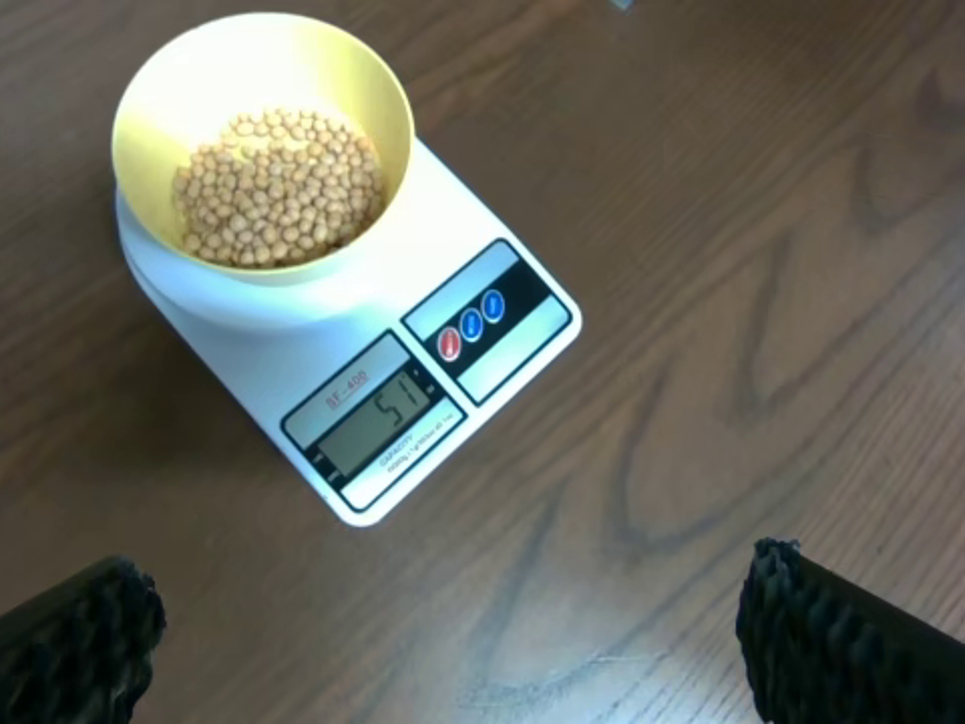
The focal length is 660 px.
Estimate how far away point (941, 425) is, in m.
0.341
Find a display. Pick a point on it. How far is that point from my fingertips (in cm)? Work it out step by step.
Where the fingertips would meet: at (445, 595), depth ≈ 9.5 cm
Display: at (391, 409), depth ≈ 30.2 cm
Ahead = object depth - fingertip depth = 30.2 - 9.5 = 20.7 cm
Right of the fingertips ≈ -2.7 cm
Down from the fingertips ≈ -1.3 cm
Straight-line distance = √(ahead² + right² + down²) = √(20.7² + (-2.7)² + (-1.3)²) = 20.9 cm
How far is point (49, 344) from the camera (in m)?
0.314
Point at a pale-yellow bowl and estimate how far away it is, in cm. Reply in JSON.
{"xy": [256, 61], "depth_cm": 28.9}
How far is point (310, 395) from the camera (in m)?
0.295
